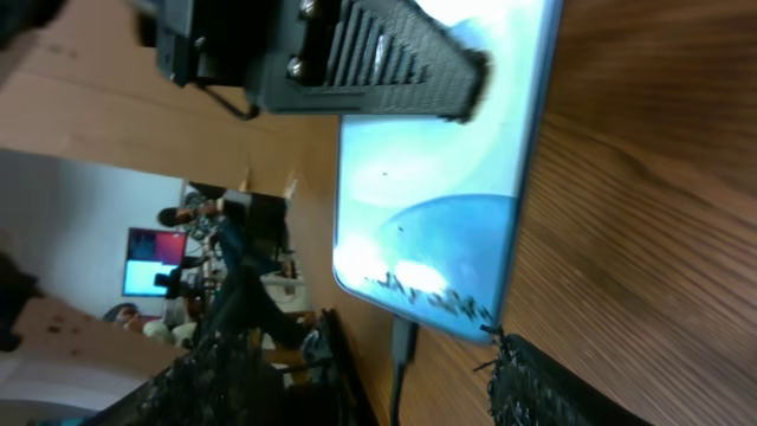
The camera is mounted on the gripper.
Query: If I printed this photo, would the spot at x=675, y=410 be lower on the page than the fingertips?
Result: yes
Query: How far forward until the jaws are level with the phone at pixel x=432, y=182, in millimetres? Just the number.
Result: 58
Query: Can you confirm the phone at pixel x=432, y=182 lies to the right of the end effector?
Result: yes
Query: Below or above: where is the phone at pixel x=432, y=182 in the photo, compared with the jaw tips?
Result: above
